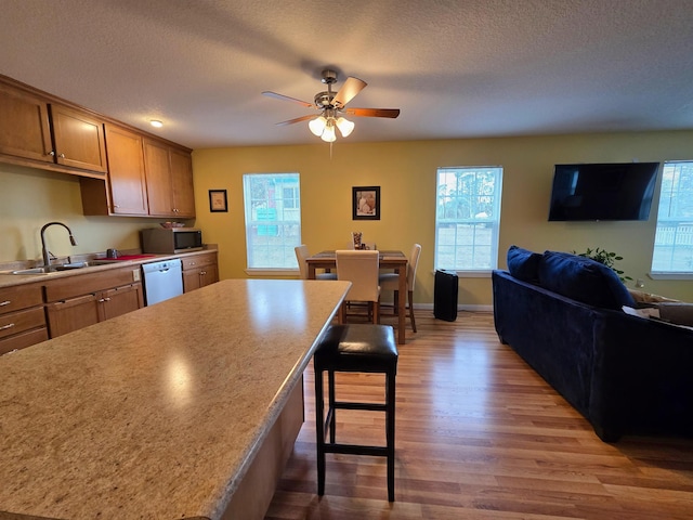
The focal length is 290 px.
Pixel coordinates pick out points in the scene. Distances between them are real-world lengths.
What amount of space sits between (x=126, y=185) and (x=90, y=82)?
1195 millimetres

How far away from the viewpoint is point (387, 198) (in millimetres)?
4090

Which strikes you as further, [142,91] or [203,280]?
[203,280]

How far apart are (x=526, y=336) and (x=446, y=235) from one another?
6.49 feet

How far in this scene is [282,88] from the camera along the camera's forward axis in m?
2.42

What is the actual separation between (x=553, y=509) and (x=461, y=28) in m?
2.53

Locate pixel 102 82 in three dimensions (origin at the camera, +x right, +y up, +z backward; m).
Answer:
(-1.93, 1.40, -2.27)

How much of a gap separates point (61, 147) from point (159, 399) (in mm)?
3156

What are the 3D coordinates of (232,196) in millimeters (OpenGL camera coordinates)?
(-1712, 949, -4316)

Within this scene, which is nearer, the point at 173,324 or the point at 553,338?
the point at 173,324

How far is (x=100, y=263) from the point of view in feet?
9.96

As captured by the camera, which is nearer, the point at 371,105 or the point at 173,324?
the point at 173,324

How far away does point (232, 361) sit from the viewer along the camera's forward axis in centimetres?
77

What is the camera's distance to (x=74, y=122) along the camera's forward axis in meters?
2.66

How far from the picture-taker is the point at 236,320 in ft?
3.64

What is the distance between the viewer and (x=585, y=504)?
1304 millimetres

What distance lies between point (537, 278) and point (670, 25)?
67.4 inches

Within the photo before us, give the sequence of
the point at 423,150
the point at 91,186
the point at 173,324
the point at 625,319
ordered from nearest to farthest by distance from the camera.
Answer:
the point at 173,324
the point at 625,319
the point at 91,186
the point at 423,150

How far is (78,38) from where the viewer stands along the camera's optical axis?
1.75 metres

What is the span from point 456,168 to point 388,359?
3.44 m

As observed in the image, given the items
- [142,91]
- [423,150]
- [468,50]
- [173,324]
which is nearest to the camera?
[173,324]

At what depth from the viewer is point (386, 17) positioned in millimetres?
1625

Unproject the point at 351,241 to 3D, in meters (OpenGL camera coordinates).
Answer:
(0.07, 0.28, -4.20)
